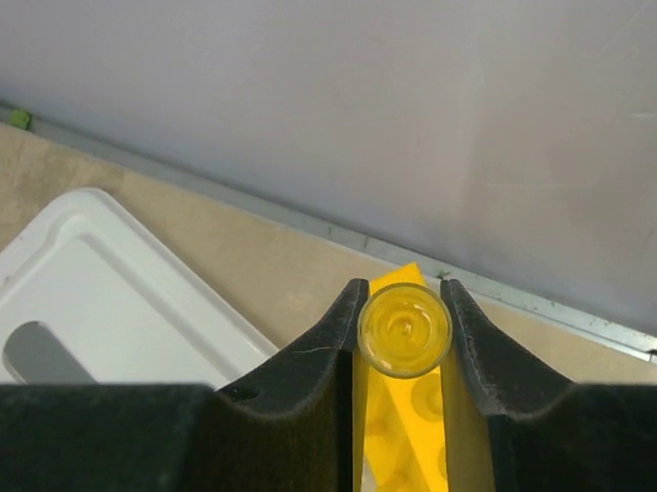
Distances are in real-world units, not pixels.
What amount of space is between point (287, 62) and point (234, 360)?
0.191 m

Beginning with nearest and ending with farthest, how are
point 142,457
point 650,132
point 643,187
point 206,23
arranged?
point 142,457
point 650,132
point 643,187
point 206,23

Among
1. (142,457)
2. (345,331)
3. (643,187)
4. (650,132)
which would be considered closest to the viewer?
(142,457)

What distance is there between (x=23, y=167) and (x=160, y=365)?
0.706 feet

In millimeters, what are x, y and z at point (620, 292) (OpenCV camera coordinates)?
(192, 31, 332)

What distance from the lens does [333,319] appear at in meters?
0.112

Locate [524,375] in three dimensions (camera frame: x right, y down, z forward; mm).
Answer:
(30, 20, 79)

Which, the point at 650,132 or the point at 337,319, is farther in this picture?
the point at 650,132

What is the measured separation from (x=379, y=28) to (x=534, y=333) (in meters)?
0.222

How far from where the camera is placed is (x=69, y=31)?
346 mm

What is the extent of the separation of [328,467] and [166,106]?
356 millimetres

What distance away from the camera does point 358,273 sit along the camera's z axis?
0.383m

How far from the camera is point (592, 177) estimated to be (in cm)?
24.3

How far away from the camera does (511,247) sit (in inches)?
13.46

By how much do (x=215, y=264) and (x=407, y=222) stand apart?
14.1 centimetres

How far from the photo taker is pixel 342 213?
0.412m

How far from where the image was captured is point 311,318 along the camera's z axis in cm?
37.9

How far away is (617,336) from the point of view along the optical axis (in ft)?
1.142

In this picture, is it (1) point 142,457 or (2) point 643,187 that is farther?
(2) point 643,187

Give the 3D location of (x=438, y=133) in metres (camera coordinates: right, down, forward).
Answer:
(0.056, -0.057, 0.271)

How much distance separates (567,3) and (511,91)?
5.2 cm

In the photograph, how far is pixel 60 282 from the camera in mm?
415

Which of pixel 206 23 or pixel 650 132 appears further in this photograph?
pixel 206 23
